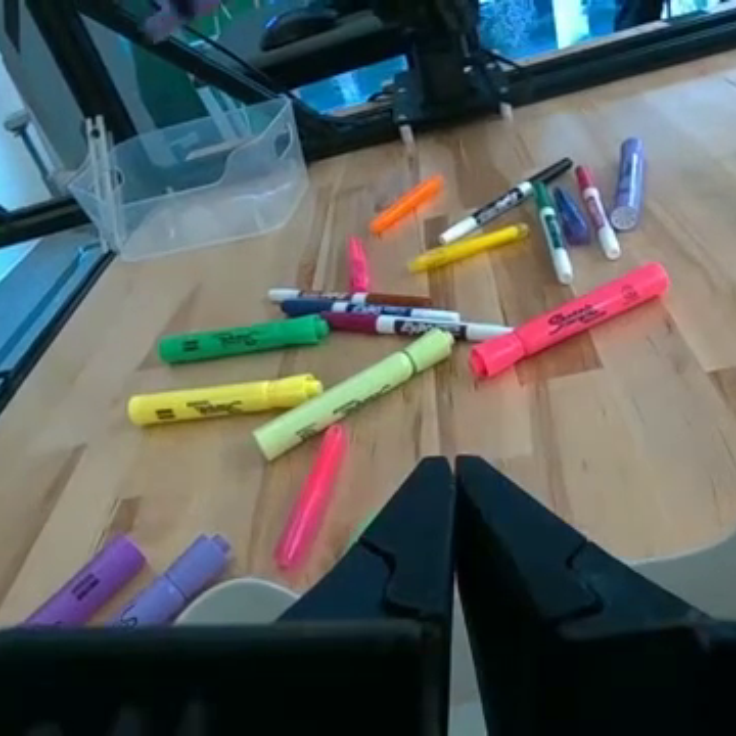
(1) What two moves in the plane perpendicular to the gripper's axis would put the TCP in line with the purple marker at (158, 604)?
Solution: left 111 mm, down 133 mm
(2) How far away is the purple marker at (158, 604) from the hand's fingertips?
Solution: 215 mm
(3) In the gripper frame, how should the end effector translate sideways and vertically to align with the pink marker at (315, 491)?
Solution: left 49 mm, down 109 mm
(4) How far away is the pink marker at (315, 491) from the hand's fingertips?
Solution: 214 mm
